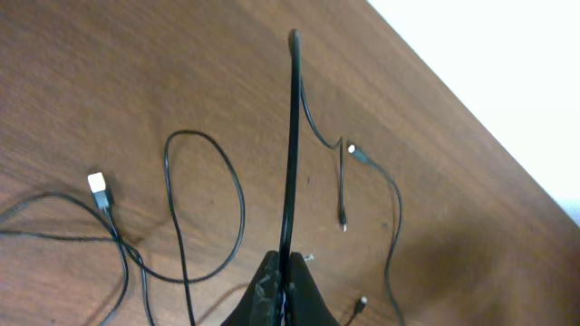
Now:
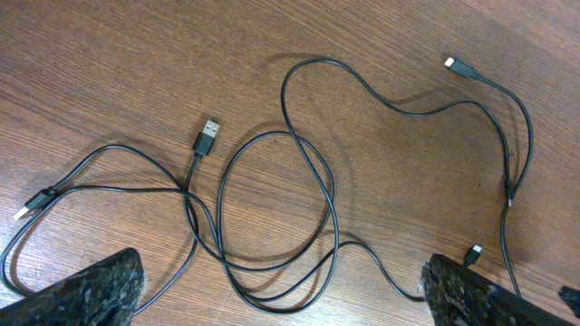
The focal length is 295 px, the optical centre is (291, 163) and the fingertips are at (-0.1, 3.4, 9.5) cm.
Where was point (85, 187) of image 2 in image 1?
[9, 234]
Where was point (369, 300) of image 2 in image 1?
out of view
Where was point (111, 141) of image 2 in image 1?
[49, 189]
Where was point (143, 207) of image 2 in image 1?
[72, 258]
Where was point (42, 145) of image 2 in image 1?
out of view
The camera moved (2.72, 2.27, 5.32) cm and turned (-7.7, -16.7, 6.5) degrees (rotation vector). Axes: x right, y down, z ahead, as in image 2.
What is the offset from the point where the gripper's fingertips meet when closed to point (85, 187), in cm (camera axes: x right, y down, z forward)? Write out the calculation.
Match in image 1: (9, 234)
Lens distortion: small
With the camera's turn undone = (9, 234) rotated by (7.7, 16.7, -6.5) degrees = (150, 204)
Disparity in x = 150 − 85 = 65 px
Pixels from centre = 150 − 291 = -141 px
Depth = (focal length × move right − pixels from centre × move ahead) / disparity = (295 × 2.72 − (-141) × 5.32) / 65 = (802.4 − (-750.12)) / 65 = 1552.52 / 65 = 23.9 cm
Right of the camera ≈ -16.9 cm
Down from the camera ≈ 2.0 cm
From the fingertips = (right, down, depth) − fingertips = (-16.9, 2.0, 23.9) − (-0.1, 3.4, 9.5) = (-16.8, -1.4, 14.4) cm
Would closing now pinch that exact spot? no
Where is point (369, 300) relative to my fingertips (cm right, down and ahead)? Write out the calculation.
Match in image 1: out of view, so can't triangulate
Depth by eye ≈ 30.1 cm
Right of the camera = (x − centre x) × depth / focal length = (369 − 291) × 30.1 / 295 = 8.0 cm
Down from the camera = (y − centre y) × depth / focal length = (300 − 163) × 30.1 / 295 = 14.0 cm
From the fingertips = (right, down, depth) − fingertips = (8.0, 14.0, 30.1) − (-0.1, 3.4, 9.5) = (8.1, 10.6, 20.6) cm
Would closing now pinch that exact spot? no
